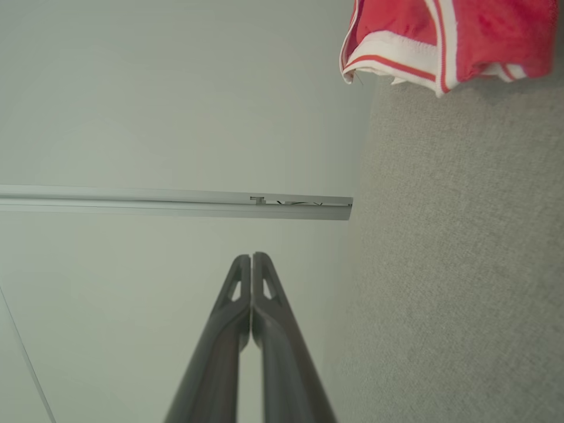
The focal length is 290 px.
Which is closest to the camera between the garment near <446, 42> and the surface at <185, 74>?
the garment near <446, 42>
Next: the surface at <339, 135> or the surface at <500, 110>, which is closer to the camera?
the surface at <500, 110>
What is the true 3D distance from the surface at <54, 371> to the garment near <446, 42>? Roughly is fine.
132 cm
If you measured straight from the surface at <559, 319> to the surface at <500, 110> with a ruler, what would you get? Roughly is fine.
11 cm
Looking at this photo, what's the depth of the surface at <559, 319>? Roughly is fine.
14 cm
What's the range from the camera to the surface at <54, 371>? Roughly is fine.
88 cm
